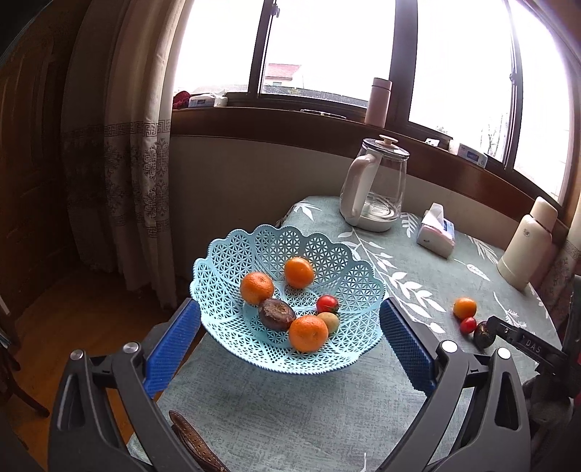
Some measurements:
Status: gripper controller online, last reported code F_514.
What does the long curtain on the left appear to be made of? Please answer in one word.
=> Fabric
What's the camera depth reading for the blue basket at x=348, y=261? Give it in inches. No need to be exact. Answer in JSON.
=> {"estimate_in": 12}
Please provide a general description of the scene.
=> The photo shows an indoor table by large windows, covered with a grey cloth bearing a white leaf pattern. A container holding several round, fruit-like items stands on it, with more such items lying on the cloth, and a clear jug stands behind. Dark gripper parts are visible along the lower edge, and a long curtain hangs on the left.
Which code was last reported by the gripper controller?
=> Code F_514
